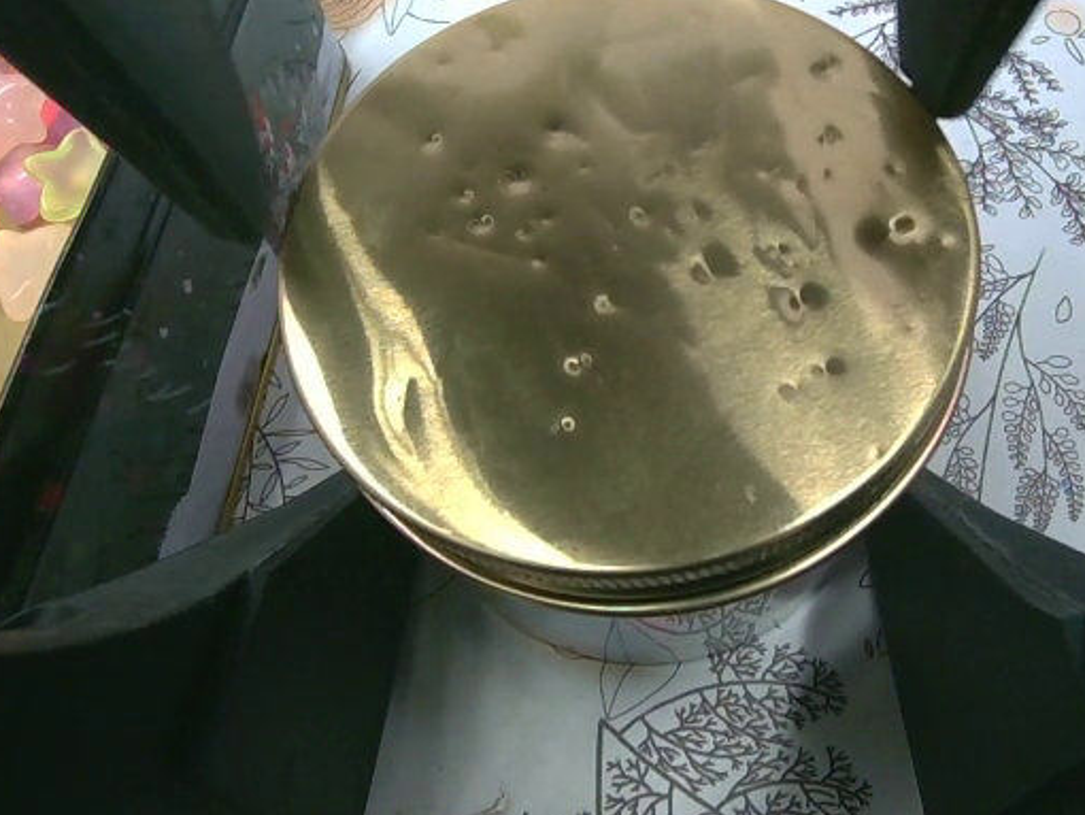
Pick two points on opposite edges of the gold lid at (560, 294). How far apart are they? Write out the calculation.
Actual size ≈ 7.8 cm
Edge pixels: (284, 294), (973, 294)
Apparent size = 973 - 284 = 689 px
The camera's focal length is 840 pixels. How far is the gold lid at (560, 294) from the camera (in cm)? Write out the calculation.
Depth = focal length * actual size / apparent size = 840 * 7.8 / 689 = 9.5 cm
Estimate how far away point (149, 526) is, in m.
0.130
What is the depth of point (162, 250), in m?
0.129
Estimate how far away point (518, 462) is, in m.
0.086
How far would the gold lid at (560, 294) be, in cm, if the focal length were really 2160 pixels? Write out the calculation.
Depth = focal length * actual size / apparent size = 2160 * 7.8 / 689 = 24.5 cm
